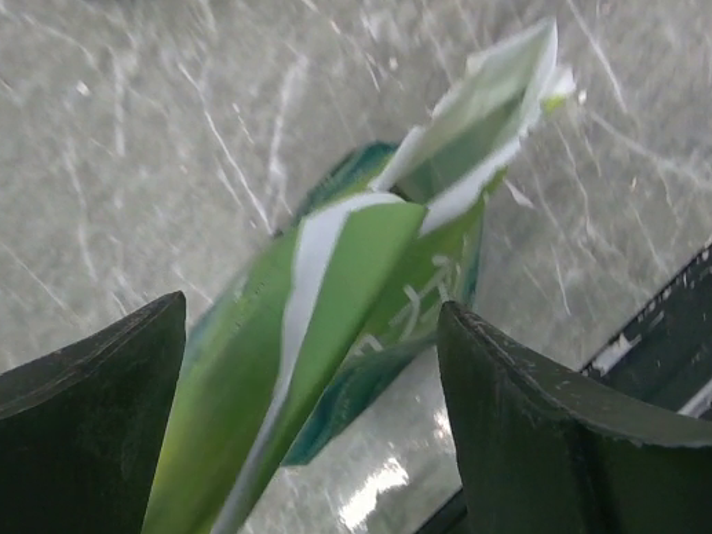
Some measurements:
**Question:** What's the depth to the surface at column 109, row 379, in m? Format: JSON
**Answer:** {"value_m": 0.099}

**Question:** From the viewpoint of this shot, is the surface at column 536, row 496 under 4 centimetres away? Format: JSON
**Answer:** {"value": false}

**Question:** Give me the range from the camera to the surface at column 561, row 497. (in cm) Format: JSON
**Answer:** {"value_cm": 7.2}

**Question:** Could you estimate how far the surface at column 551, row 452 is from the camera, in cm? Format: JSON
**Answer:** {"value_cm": 7.5}

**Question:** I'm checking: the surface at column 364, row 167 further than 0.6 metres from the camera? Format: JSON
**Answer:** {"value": false}

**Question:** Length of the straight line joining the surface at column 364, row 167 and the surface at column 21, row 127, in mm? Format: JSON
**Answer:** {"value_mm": 327}

